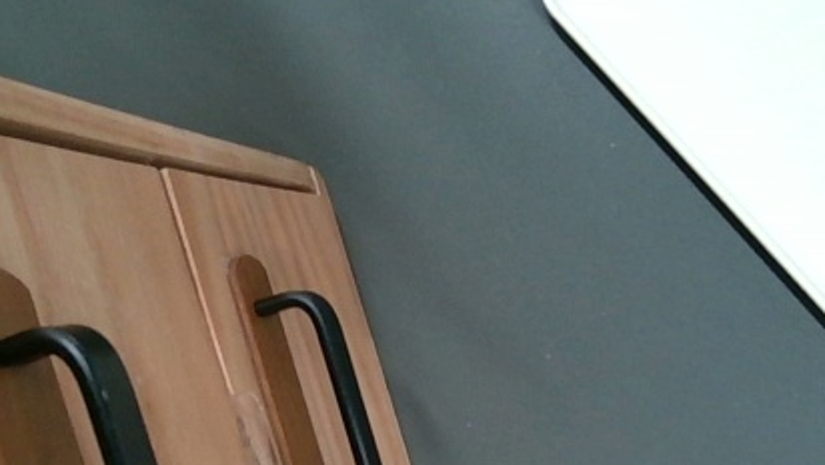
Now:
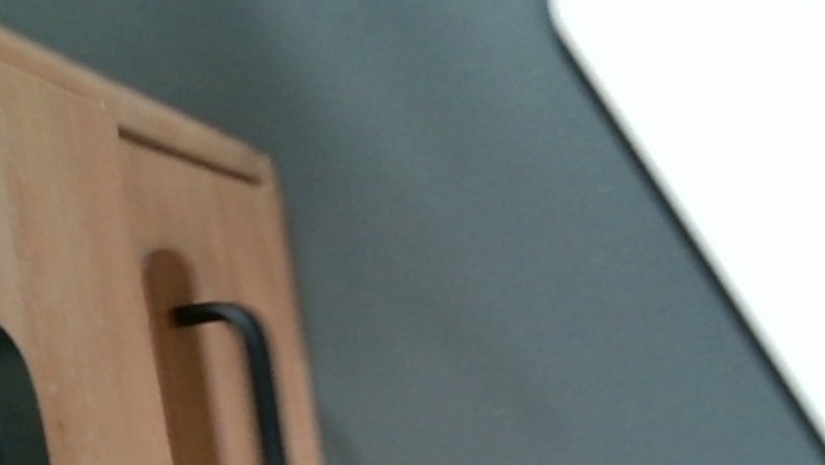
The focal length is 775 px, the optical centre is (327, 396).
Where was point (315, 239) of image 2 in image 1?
[364, 230]
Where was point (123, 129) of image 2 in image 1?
[194, 167]
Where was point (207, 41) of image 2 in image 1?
[249, 74]
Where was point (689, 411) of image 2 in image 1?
[716, 334]
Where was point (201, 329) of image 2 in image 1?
[274, 317]
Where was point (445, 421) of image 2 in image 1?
[498, 374]
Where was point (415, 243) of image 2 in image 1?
[451, 221]
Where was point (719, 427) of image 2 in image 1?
[746, 345]
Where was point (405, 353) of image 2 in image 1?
[455, 319]
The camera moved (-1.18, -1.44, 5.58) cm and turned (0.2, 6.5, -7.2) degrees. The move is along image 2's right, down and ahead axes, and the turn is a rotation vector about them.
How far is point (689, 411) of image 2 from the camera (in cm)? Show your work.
Match in image 1: (716, 334)
Lens distortion: small
With the camera's turn undone = (716, 334) rotated by (-0.2, -6.5, 7.2) degrees = (616, 381)
Disparity in x = 616 − 689 = -73 px
Pixels from centre = 616 − 327 = 289 px
Depth = (focal length × move right − pixels from centre × move ahead) / disparity = (775 × (-1.18) − 289 × 5.58) / (-73) = (-914.5 − 1612.62) / (-73) = -2527.12 / (-73) = 34.6 cm
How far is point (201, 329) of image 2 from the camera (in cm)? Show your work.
Match in image 1: (274, 317)
Lens distortion: small
With the camera's turn undone = (274, 317) rotated by (-0.2, -6.5, 7.2) degrees = (195, 307)
Disparity in y = 307 − 329 = -22 px
Pixels from centre = 307 − 396 = -89 px
Depth = (focal length × move down − pixels from centre × move ahead) / disparity = (775 × (-1.44) − (-89) × 5.58) / (-22) = (-1116 − (-496.62)) / (-22) = -619.38 / (-22) = 28.2 cm
